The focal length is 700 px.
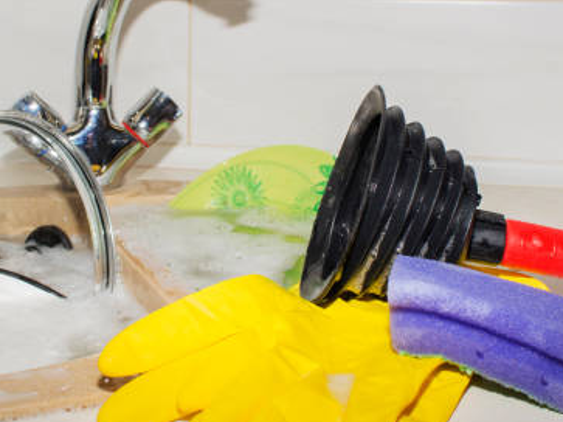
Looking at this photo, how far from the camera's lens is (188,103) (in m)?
0.99

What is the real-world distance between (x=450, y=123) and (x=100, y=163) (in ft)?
1.55

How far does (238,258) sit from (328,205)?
21cm

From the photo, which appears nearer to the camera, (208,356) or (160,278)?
(208,356)

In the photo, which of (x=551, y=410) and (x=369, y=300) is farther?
(x=369, y=300)

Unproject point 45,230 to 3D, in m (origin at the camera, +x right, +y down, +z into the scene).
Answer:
(-0.25, 0.02, 0.75)

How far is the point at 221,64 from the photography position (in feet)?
3.21

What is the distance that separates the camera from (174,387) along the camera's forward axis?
1.18 ft

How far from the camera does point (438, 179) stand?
44 cm

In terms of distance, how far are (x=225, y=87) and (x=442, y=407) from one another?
0.70 metres

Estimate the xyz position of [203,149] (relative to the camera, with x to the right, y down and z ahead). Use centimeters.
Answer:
(-11, -9, 100)

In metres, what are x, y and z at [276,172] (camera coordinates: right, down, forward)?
(-0.01, -0.04, 0.76)

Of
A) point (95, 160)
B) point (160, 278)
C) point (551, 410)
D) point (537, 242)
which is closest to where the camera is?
point (551, 410)

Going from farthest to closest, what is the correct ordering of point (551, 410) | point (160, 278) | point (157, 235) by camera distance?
point (157, 235) > point (160, 278) > point (551, 410)

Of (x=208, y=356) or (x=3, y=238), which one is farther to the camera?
(x=3, y=238)

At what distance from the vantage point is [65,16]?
0.99 m

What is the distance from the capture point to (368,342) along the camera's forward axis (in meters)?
0.42

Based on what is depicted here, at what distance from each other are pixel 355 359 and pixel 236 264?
0.80 ft

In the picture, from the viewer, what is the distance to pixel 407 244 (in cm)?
44

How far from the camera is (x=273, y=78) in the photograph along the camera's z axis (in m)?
0.97

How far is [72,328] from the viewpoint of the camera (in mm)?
527

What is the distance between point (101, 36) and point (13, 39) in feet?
0.86

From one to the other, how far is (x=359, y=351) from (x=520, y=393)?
9cm
